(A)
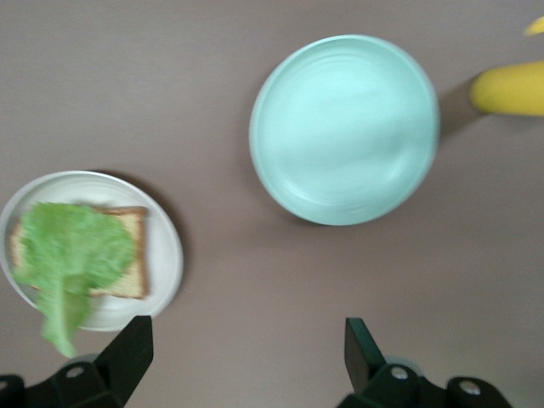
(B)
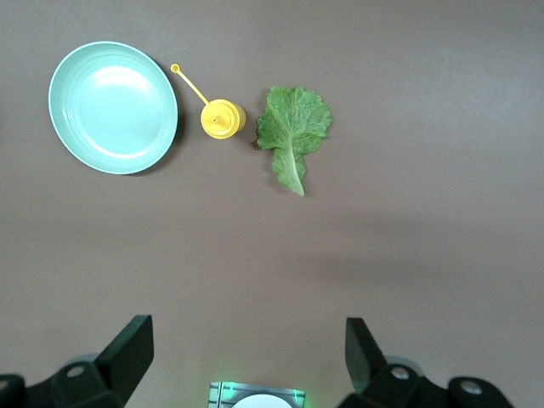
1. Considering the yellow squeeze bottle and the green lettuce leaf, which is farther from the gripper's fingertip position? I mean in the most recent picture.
the green lettuce leaf
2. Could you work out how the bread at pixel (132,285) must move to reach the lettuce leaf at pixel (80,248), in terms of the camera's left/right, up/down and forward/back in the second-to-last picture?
left 3.9 centimeters / up 4.9 centimeters / back 4.1 centimeters
